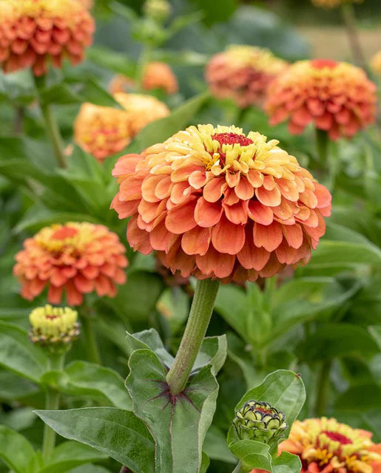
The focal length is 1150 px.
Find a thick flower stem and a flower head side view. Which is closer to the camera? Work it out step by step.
Thick flower stem: at (193, 334), depth ≈ 45.3 cm
Flower head side view: at (71, 262), depth ≈ 61.3 cm
Comparison: 45.3 < 61.3
Closer: thick flower stem
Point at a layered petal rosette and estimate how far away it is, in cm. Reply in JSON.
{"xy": [221, 205], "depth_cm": 42.8}
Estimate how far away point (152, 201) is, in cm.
42.5
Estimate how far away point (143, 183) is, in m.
0.43
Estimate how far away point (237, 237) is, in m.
0.42
